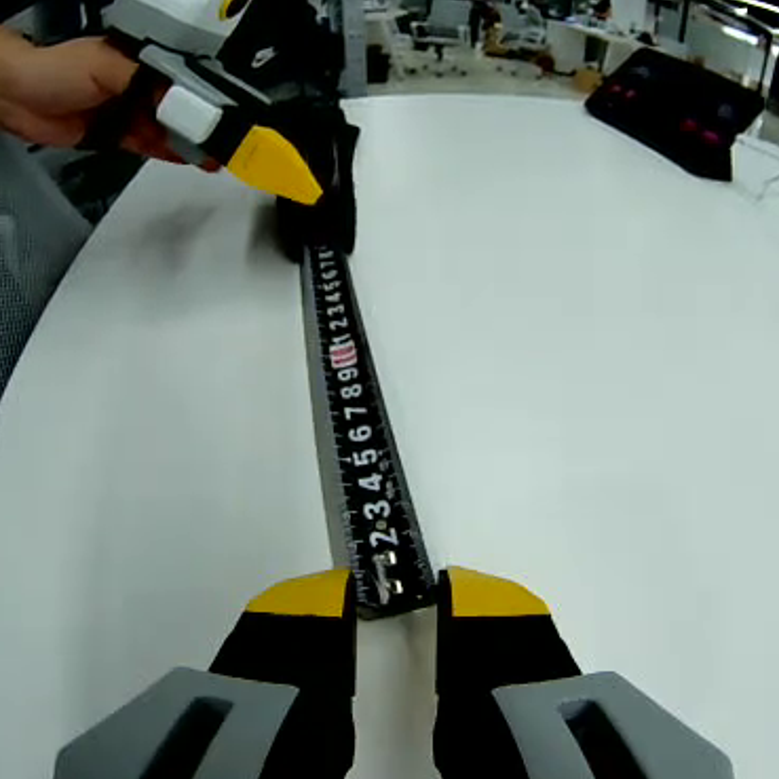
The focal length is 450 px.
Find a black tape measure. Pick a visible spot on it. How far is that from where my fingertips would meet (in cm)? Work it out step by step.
Where the fingertips would meet: pixel (411, 549), depth ≈ 12.5 cm
Black tape measure: pixel (357, 452), depth ≈ 15.7 cm
Ahead = object depth - fingertip depth = 15.7 - 12.5 = 3.2 cm
Right of the fingertips ≈ -1.8 cm
Down from the fingertips ≈ -2.3 cm
Straight-line distance = √(ahead² + right² + down²) = √(3.2² + (-1.8)² + (-2.3)²) = 4.3 cm
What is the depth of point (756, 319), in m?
0.22
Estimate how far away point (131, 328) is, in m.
0.22
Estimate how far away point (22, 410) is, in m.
0.18
